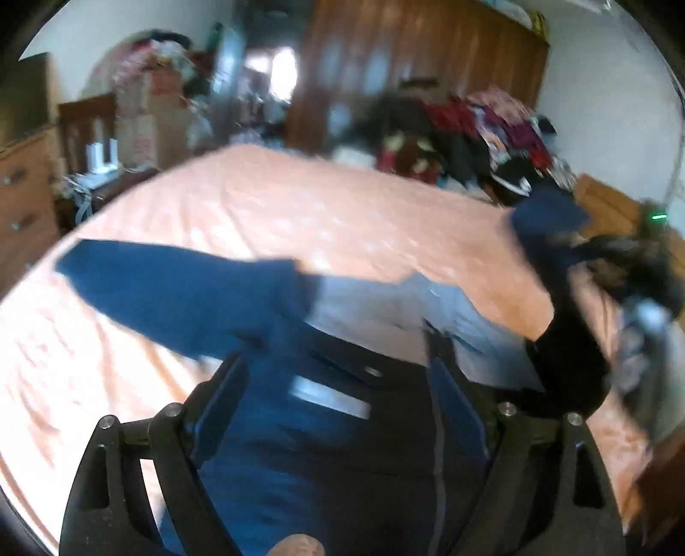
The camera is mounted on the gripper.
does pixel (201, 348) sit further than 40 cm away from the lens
no
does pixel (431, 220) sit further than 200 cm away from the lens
no
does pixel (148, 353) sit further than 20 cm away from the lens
yes
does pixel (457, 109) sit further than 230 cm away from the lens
no
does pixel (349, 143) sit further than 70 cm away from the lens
yes
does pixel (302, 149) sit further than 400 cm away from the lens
no
